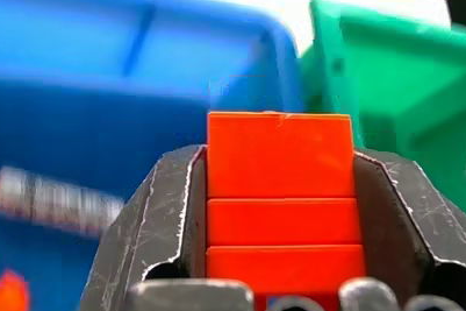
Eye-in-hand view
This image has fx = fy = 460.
the orange brick width estimate = 1.7 cm
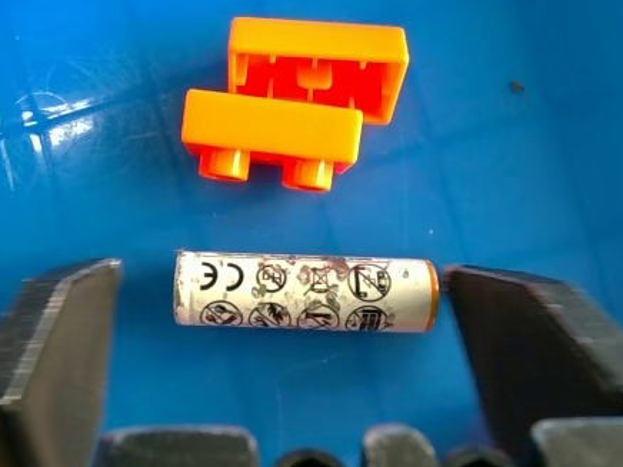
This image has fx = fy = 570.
the battery width estimate = 1.3 cm
